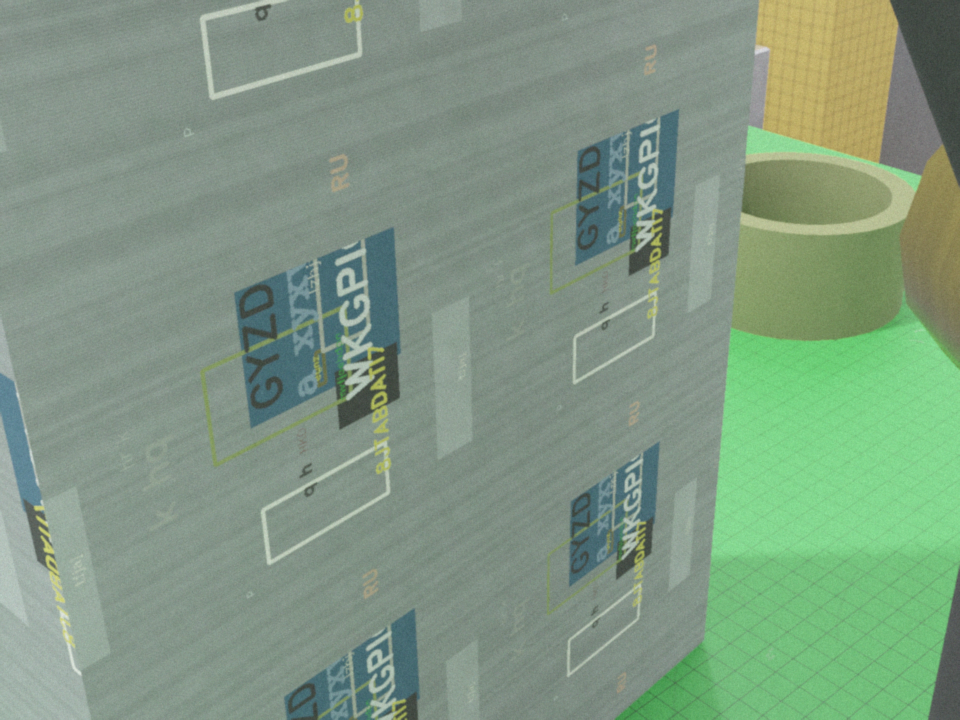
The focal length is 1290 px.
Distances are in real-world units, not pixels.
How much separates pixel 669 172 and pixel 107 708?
6.24 inches

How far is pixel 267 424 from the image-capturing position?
0.21 m

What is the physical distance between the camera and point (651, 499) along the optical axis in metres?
0.32

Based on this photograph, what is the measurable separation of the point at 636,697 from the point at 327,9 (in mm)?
225

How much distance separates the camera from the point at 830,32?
8.321 ft

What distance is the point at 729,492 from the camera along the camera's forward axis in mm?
441

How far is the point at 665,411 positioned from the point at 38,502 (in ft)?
0.55

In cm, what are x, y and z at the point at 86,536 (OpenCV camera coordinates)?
(-6.0, 2.7, 19.5)

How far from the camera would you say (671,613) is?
0.35 m

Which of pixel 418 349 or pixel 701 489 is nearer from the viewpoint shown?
pixel 418 349

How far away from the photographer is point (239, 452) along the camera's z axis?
0.21m

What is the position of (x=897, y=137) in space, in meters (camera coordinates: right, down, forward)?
(1.009, -0.538, 3.105)

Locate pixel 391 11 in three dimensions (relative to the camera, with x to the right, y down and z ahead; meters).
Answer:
(-0.014, -0.056, 0.206)

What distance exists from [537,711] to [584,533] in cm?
4.8

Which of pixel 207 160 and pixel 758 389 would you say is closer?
pixel 207 160

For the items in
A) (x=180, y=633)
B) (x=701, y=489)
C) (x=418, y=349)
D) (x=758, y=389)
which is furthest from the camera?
(x=758, y=389)

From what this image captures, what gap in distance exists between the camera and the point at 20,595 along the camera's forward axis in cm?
20.9

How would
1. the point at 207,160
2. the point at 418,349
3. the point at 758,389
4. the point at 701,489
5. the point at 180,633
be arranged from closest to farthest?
1. the point at 207,160
2. the point at 180,633
3. the point at 418,349
4. the point at 701,489
5. the point at 758,389

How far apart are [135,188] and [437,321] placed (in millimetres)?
73

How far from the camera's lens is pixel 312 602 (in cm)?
23.9

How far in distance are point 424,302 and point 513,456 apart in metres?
0.05

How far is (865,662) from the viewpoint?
36.7 centimetres

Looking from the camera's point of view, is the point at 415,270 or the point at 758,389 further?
the point at 758,389
